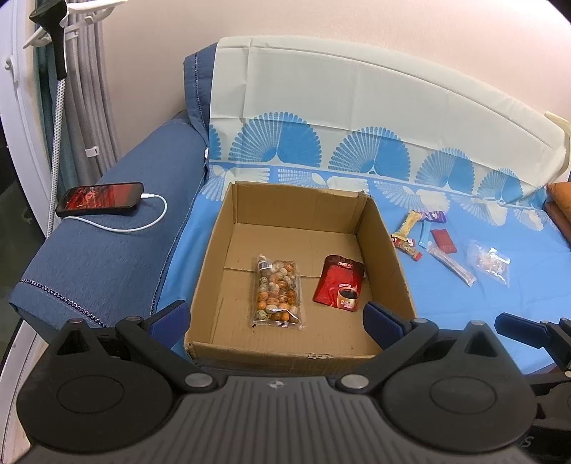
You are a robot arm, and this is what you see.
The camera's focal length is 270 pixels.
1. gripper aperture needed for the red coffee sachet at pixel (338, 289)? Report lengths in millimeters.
Probably around 77 millimeters.
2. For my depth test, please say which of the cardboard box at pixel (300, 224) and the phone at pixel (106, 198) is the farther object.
My answer is the cardboard box.
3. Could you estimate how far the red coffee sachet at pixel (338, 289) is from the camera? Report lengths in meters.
Roughly 0.449 meters from the viewpoint.
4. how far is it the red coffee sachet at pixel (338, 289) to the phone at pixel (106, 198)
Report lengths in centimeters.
Straight line: 42.7 centimeters.
